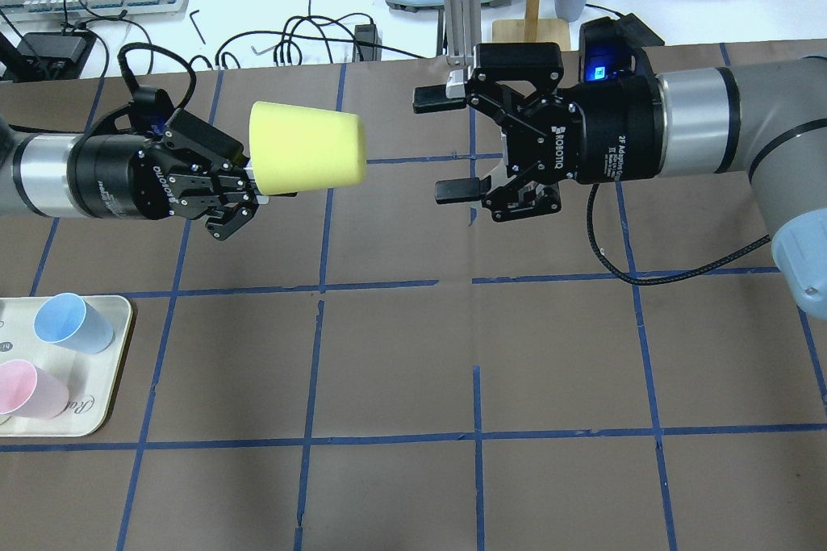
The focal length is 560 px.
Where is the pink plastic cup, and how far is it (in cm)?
(10, 386), 80.5 cm
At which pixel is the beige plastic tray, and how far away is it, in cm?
(48, 365), 86.5 cm
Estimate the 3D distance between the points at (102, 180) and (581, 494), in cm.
64.5
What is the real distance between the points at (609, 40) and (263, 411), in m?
0.667
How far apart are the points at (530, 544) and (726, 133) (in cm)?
55.5
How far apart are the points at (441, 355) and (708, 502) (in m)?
0.408
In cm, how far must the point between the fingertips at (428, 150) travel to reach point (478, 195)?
5.7
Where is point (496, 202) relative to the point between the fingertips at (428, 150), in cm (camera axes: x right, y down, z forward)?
5.6, 3.7, 2.8
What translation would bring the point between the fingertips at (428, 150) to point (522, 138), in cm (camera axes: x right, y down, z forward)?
7.1, -0.1, -3.2
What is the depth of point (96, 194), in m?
0.476
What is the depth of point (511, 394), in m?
0.805
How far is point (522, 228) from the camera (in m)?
0.916
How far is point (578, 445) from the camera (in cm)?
77.0
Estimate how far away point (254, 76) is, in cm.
109.1
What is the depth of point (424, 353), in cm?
83.8
